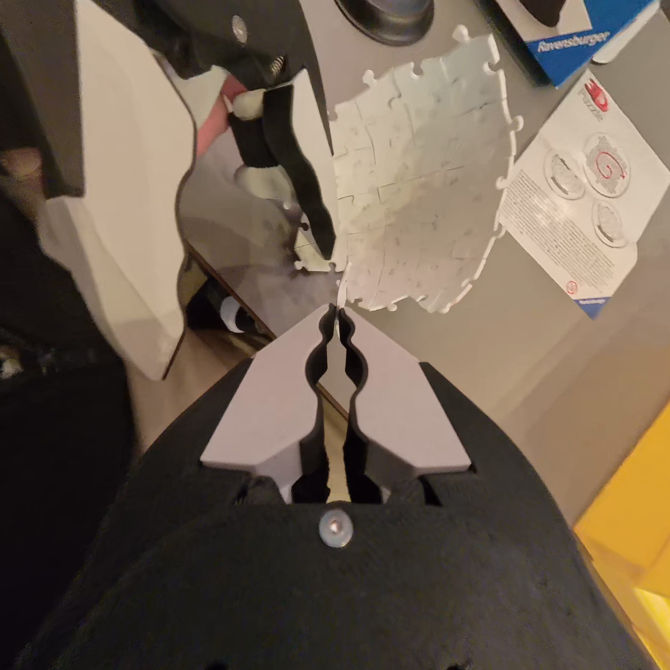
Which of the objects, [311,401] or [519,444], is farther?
[519,444]

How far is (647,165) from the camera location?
0.291 m

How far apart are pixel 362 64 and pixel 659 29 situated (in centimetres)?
38.2

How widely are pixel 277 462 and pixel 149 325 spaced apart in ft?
0.179

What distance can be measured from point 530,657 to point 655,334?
0.376 meters

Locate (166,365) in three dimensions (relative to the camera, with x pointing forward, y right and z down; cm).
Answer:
(9.2, -5.5, 1.0)

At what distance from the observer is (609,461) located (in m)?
0.247

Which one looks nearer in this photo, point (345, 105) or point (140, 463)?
point (140, 463)

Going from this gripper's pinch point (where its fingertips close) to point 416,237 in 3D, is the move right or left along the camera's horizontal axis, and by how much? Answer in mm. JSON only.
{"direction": "right", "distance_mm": 50}

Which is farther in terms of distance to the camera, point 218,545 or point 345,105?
point 345,105

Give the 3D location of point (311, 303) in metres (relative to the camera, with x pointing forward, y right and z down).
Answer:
(0.190, -0.016, -0.022)

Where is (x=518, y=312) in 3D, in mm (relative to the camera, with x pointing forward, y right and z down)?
(234, 152, -18)

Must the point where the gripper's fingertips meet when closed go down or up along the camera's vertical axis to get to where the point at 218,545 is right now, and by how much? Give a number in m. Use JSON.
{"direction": "down", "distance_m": 0.050}

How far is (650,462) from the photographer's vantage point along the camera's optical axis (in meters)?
0.234

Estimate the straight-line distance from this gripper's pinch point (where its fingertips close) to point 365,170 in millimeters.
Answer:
95

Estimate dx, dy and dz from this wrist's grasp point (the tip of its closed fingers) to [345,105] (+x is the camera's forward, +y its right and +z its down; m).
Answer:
(0.004, 0.005, -0.113)

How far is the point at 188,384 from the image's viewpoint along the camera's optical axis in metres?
0.185

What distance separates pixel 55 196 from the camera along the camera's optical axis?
0.063m

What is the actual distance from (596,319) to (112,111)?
0.349m

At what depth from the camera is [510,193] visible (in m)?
0.241

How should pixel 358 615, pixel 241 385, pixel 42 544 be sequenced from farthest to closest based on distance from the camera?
pixel 42 544, pixel 241 385, pixel 358 615

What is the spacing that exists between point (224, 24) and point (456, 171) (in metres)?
0.121

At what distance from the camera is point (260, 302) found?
18.1cm

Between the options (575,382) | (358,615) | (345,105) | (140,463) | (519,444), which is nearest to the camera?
(358,615)

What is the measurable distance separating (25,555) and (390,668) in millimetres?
151

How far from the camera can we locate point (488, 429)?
0.073 m

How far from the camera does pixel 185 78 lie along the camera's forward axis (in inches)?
3.48
